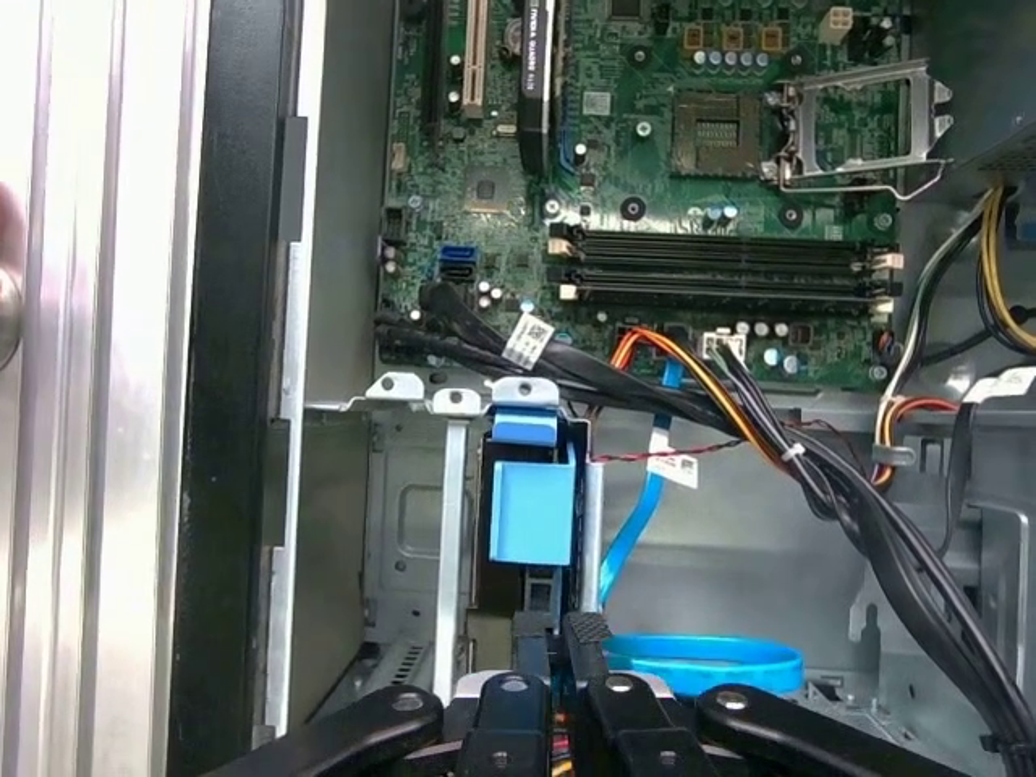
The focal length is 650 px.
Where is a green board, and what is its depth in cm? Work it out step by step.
Pixel: (627, 73)
Opposite edges: (388, 163), (892, 199)
Apparent span = √((892 - 388)² + (199 - 163)²) = 505 px
Physical span ≈ 24.0 cm
Distance from the camera = focal length × physical span / apparent span = 650 × 24.0 / 505 = 30.9 cm
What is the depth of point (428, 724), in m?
0.10
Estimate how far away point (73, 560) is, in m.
0.34
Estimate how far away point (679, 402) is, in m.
0.25
